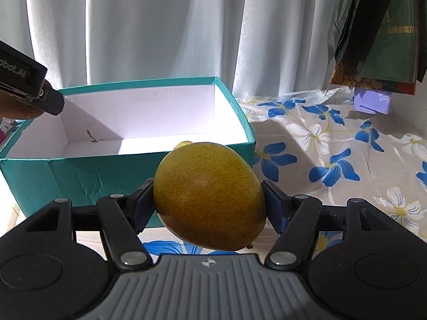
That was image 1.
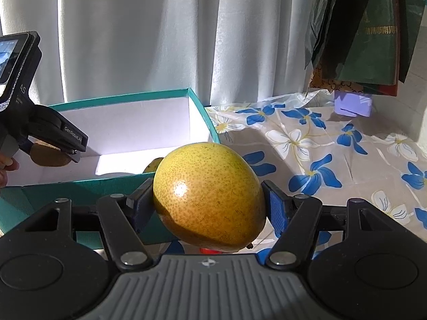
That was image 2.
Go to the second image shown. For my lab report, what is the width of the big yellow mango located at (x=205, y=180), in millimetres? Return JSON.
{"result_mm": 53}
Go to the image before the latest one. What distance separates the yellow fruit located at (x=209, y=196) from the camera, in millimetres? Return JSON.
{"result_mm": 103}
